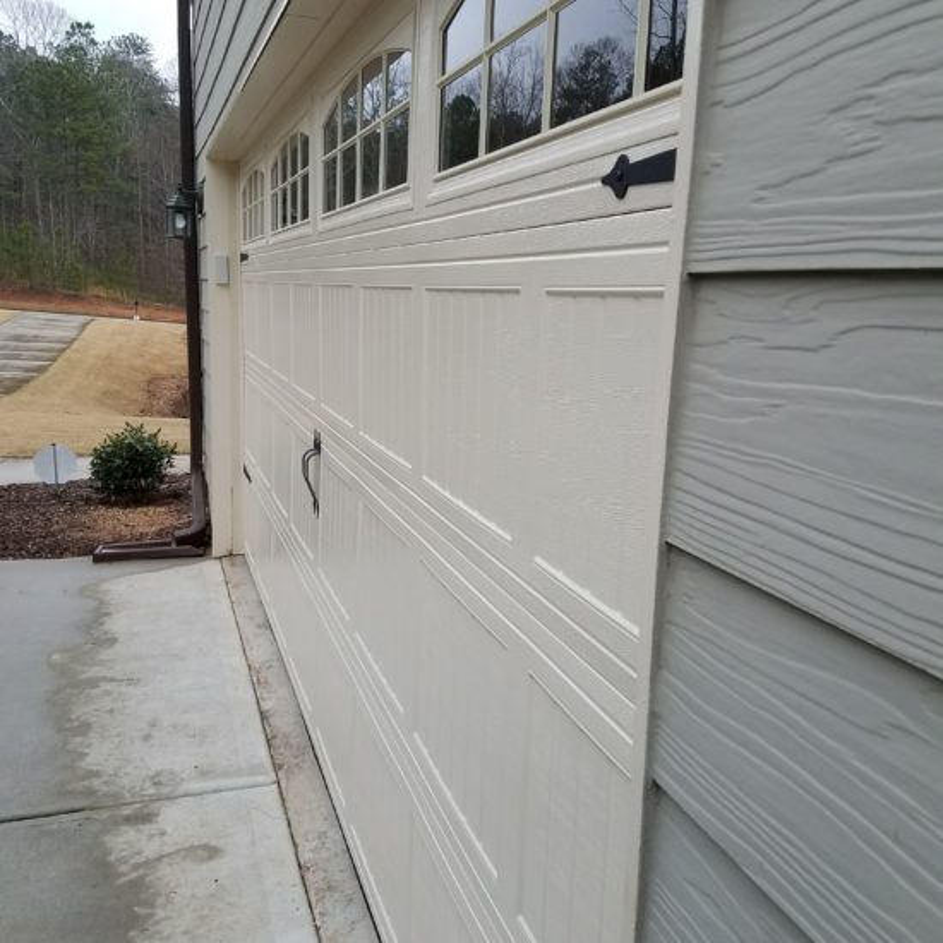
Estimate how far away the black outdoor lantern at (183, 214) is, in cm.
666.8
